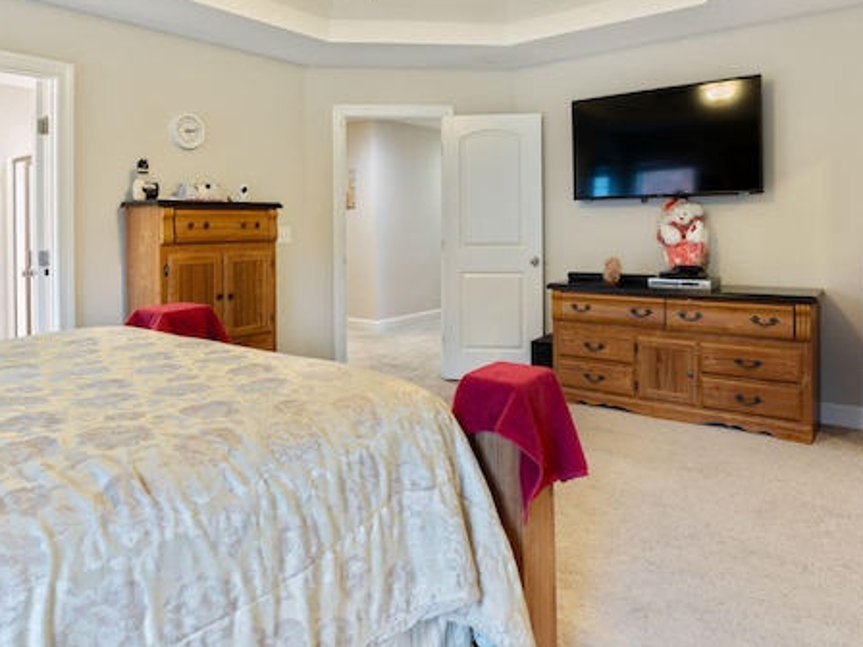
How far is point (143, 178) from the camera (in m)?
3.770
